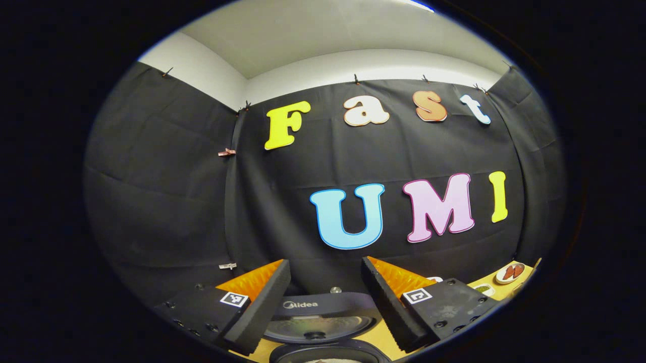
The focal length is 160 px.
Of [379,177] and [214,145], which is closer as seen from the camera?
[379,177]

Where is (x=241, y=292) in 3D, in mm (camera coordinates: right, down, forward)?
(-53, 80, 72)

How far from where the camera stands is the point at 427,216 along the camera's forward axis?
1.834ft

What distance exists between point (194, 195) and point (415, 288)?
2.806 ft

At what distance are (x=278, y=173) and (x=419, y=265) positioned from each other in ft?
2.710

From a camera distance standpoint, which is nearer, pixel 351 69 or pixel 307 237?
pixel 307 237

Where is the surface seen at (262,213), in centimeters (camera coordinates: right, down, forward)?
(-30.3, 16.4, 74.9)

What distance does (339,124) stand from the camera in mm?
754

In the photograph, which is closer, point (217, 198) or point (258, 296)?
point (258, 296)

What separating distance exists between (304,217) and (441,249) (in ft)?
2.123

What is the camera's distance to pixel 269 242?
0.709 metres

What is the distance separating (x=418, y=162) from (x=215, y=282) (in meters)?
1.155

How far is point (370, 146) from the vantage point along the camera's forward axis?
687 mm

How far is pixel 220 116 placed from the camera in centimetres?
81.9

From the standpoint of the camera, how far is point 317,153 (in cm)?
75.3

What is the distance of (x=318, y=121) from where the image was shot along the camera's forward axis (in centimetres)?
79.4

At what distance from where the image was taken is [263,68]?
1086 millimetres
